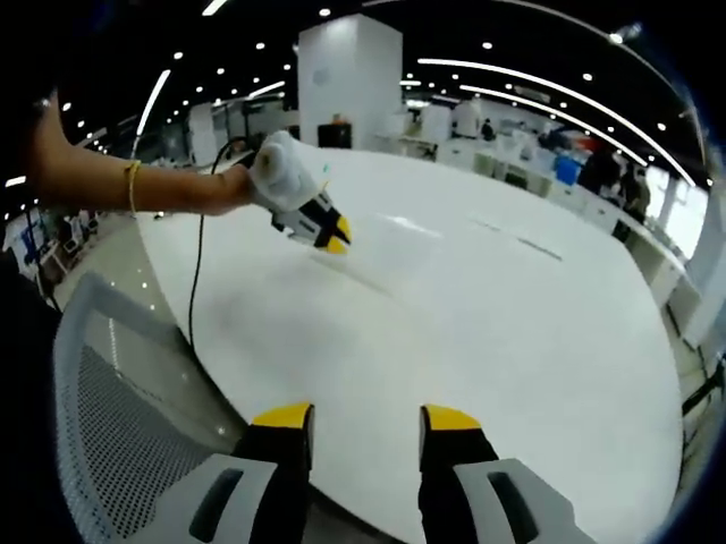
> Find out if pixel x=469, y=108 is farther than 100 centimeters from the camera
yes
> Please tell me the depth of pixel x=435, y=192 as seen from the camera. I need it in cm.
65 centimeters
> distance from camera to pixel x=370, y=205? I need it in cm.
53 centimeters
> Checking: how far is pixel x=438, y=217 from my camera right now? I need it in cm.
50 centimeters
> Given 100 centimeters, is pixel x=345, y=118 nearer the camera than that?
no
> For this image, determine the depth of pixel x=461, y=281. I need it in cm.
34 centimeters
